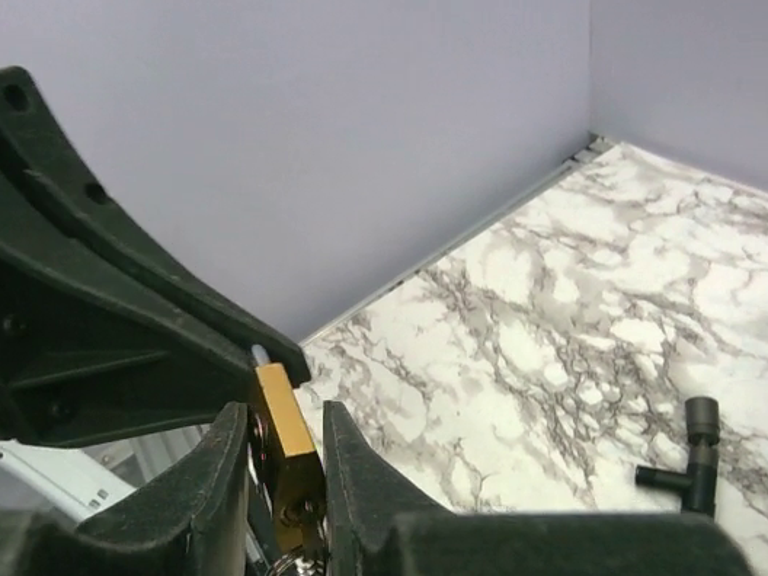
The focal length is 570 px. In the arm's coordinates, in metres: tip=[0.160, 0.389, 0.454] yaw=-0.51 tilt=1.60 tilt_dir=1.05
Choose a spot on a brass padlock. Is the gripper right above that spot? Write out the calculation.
Brass padlock: at (288, 461)
Where the gripper would land: below the image
Offset right in the image ≈ 0.007 m
Offset up in the image ≈ -0.025 m (measured parallel to the ground, though from here the point appears above the landing spot)
Image right, in the arm's axes = (cos(yaw), sin(yaw)) = (cos(-0.51), sin(-0.51)) = (0.873, -0.488)
Image up, in the arm's axes = (-sin(yaw), cos(yaw)) = (0.488, 0.873)
Move = offset right × image right + offset up × image up = 0.007 × (0.873, -0.488) + (-0.025) × (0.488, 0.873) = (-0.006, -0.025) m
Target = tip + move = (0.160, 0.389) + (-0.006, -0.025) = (0.154, 0.364) m
Length of the move = √((-0.006)² + (-0.025)²) = 0.026 m
Lined up (within 0.02 m)? 0.026 ≥ 0.02, so no
